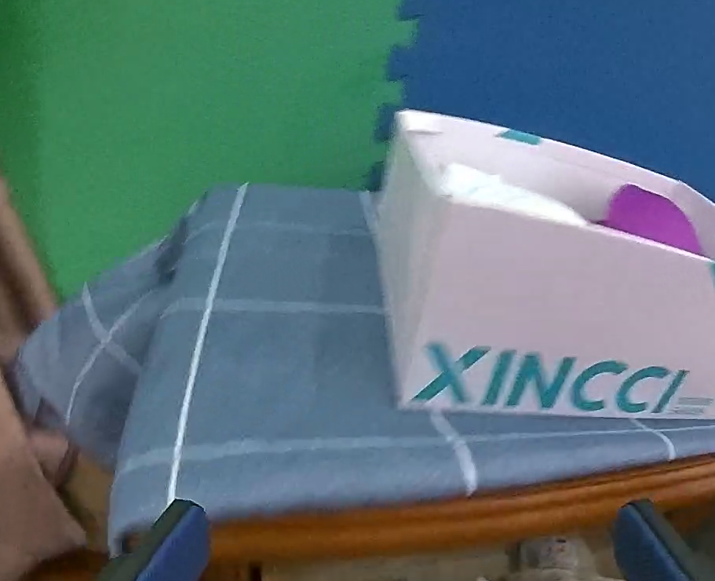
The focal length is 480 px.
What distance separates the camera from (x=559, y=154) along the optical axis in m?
0.39

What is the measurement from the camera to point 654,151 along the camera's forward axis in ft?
1.80

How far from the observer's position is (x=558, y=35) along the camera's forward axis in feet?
1.57

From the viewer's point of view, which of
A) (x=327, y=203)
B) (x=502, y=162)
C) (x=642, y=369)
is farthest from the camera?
(x=327, y=203)

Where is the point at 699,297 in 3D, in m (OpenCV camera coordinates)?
(0.175, -0.003, 0.205)

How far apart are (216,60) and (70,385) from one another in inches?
15.28

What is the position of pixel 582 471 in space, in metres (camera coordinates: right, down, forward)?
(0.110, 0.087, 0.206)

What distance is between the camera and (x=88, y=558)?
0.56 metres

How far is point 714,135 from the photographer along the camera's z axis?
0.52 metres

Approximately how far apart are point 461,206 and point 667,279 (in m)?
0.11

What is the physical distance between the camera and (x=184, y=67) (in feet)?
1.63

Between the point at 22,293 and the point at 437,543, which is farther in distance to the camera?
the point at 22,293

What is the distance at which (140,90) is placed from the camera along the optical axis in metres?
0.50

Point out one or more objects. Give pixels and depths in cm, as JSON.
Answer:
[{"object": "white XINCCI box", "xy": [556, 308], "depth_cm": 21.2}, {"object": "blue checked cloth", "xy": [274, 395], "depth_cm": 23.7}]

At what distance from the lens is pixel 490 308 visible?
0.21 metres

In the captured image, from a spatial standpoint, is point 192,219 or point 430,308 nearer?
point 430,308

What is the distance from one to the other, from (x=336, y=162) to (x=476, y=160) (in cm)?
21.9

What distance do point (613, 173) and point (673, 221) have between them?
0.09m
